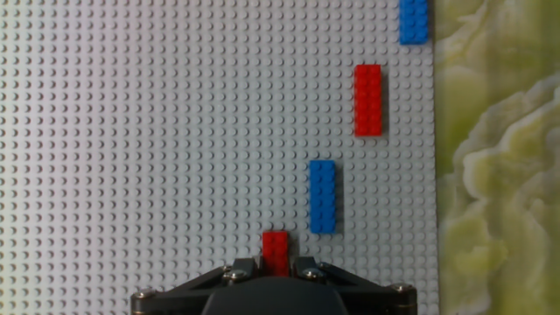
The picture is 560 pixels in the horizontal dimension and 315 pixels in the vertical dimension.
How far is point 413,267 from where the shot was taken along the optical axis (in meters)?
0.27

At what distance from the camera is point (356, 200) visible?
0.27 meters

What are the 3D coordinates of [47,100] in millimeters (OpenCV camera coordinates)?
(-154, -35, 260)

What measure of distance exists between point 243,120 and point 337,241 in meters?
0.10

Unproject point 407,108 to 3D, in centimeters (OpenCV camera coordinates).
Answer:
(8.5, -3.1, 27.0)

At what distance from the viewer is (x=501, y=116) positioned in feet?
0.91

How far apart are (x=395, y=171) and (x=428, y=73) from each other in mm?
71

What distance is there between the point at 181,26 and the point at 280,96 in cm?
8.1

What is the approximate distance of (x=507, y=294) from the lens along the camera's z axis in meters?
0.27

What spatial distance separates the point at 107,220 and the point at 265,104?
5.05 inches

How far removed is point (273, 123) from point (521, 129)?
0.17 m

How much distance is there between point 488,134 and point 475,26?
7.6 centimetres

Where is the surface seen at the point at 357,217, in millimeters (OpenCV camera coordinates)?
(50, 43, 266)

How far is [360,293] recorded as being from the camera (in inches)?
5.05

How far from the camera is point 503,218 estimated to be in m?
0.27

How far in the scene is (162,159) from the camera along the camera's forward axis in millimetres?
261

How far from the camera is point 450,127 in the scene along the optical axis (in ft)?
0.90

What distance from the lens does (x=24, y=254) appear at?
253 mm
